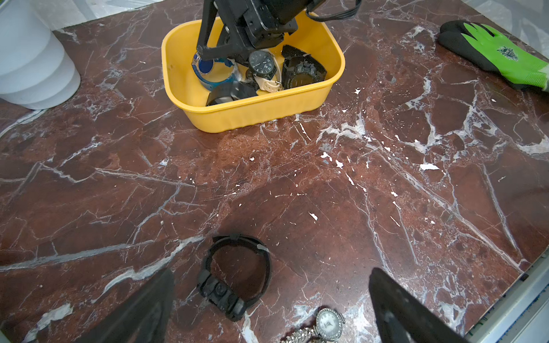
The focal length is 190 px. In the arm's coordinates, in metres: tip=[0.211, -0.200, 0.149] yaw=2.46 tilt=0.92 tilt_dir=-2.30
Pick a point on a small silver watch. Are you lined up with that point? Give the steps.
Small silver watch: at (326, 330)
Where the gripper would land if lowered straight down: (267, 274)
Gap right in the picture: about 0.062 m
Gap up in the picture: about -0.048 m
Picture right, in the arm's axes = (cos(yaw), sin(yaw)) = (cos(2.46), sin(2.46)) = (-0.777, 0.630)
Picture up, in the arm's axes = (-sin(yaw), cos(yaw)) = (-0.630, -0.777)
Move = gap right * picture right + gap up * picture up = 0.062 * (-0.777, 0.630) + (-0.048) * (-0.630, -0.777) = (-0.018, 0.076) m
Target = tip + move = (0.211, -0.200) + (-0.018, 0.076) = (0.193, -0.124) m
Distance to move = sqrt((-0.018)^2 + 0.076^2) = 0.078 m
Lined up (within 0.02 m)? 0.078 >= 0.02, so no
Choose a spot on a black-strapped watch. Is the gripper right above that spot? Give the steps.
Black-strapped watch: at (214, 289)
Where the gripper would land if lowered straight down: (267, 274)
Gap right in the picture: about -0.048 m
Gap up in the picture: about -0.011 m
Picture right, in the arm's axes = (cos(yaw), sin(yaw)) = (cos(2.46), sin(2.46)) = (-0.777, 0.630)
Picture up, in the arm's axes = (-sin(yaw), cos(yaw)) = (-0.630, -0.777)
Move = gap right * picture right + gap up * picture up = -0.048 * (-0.777, 0.630) + (-0.011) * (-0.630, -0.777) = (0.044, -0.022) m
Target = tip + move = (0.211, -0.200) + (0.044, -0.022) = (0.255, -0.222) m
Distance to move = sqrt(0.044^2 + (-0.022)^2) = 0.049 m
Lined up (within 0.02 m)? 0.049 >= 0.02, so no
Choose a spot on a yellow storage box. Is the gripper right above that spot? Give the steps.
Yellow storage box: at (266, 107)
Where the gripper would land if lowered straight down: (267, 274)
Gap right in the picture: about -0.004 m
Gap up in the picture: about 0.191 m
Picture right, in the arm's axes = (cos(yaw), sin(yaw)) = (cos(2.46), sin(2.46)) = (-0.777, 0.630)
Picture up, in the arm's axes = (-sin(yaw), cos(yaw)) = (-0.630, -0.777)
Move = gap right * picture right + gap up * picture up = -0.004 * (-0.777, 0.630) + 0.191 * (-0.630, -0.777) = (-0.117, -0.151) m
Target = tip + move = (0.211, -0.200) + (-0.117, -0.151) = (0.094, -0.351) m
Distance to move = sqrt((-0.117)^2 + (-0.151)^2) = 0.191 m
Lined up (within 0.02 m)? 0.191 >= 0.02, so no
